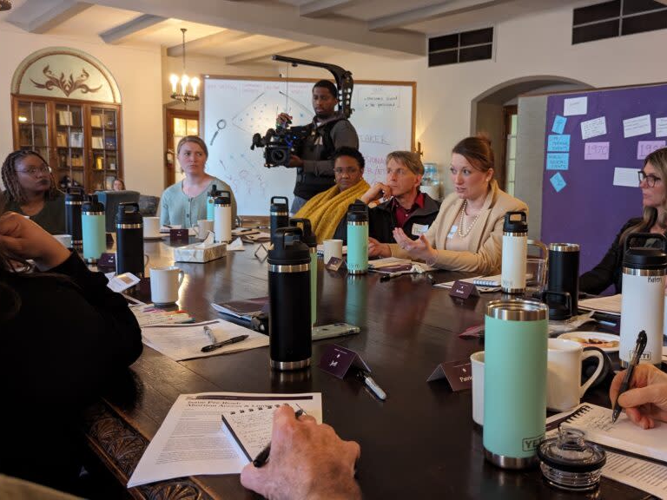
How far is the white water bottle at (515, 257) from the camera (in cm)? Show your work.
Edge pixels: (516, 210), (514, 293)
Actual size ≈ 26.0 cm
Size in pixels = sqrt((516 - 514)^2 + (293 - 210)^2) = 83 px
Focal length ≈ 620 px
Depth = focal length * actual size / size in pixels = 620 * 26.0 / 83 = 194.2 cm
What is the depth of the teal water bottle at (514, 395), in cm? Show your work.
Edge pixels: (514, 299), (513, 469)
Actual size ≈ 21.5 cm
Size in pixels = sqrt((514 - 513)^2 + (469 - 299)^2) = 170 px
Depth = focal length * actual size / size in pixels = 620 * 21.5 / 170 = 78.4 cm
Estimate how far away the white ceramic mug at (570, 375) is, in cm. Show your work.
Edge pixels: (562, 338), (562, 412)
Actual size ≈ 11.5 cm
Size in pixels = 412 - 338 = 74 px
Depth = focal length * actual size / size in pixels = 620 * 11.5 / 74 = 96.4 cm
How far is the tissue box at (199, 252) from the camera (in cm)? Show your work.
Edge pixels: (173, 253), (226, 253)
Actual size ≈ 22.0 cm
Size in pixels = 226 - 173 = 53 px
Depth = focal length * actual size / size in pixels = 620 * 22.0 / 53 = 257.4 cm
